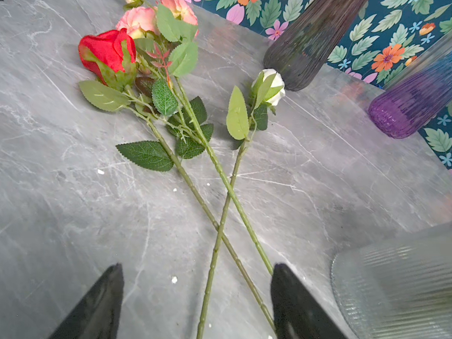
If the image centre were the origin and the x-axis pointed left, would the red rose seen at <101, 53>'s x value be negative or positive? Positive
Which way, left or right, should you tell someone standing behind the camera and facing the same way to turn so the red rose seen at <101, 53> is straight ahead? Left
